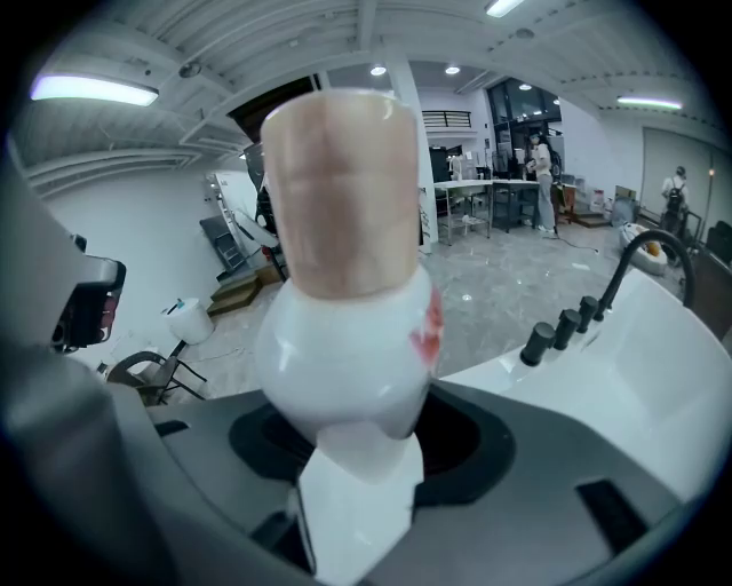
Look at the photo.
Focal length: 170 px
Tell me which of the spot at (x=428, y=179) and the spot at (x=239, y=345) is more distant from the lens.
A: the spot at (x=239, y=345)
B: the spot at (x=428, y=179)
B
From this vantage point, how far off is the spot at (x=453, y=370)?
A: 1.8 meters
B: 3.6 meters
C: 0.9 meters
C
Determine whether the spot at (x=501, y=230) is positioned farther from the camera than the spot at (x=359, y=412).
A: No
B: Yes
B
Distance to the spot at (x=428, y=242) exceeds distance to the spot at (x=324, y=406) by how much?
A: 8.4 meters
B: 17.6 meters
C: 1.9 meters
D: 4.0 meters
C
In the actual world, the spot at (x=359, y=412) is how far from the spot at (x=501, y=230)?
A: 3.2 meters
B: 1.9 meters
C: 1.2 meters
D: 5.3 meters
A
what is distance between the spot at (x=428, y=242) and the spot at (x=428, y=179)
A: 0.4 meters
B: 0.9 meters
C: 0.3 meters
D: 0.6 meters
B
